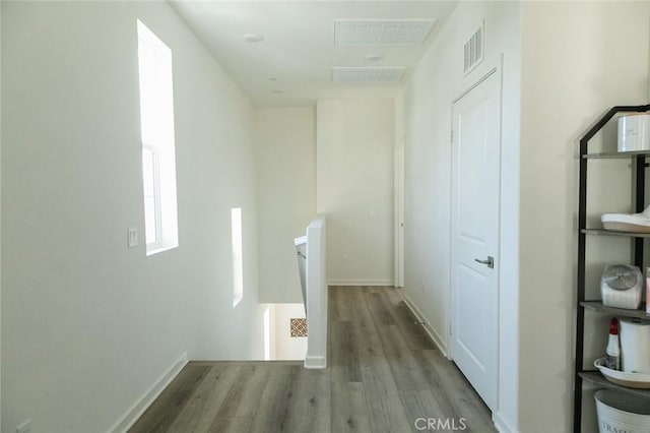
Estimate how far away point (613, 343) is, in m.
1.91
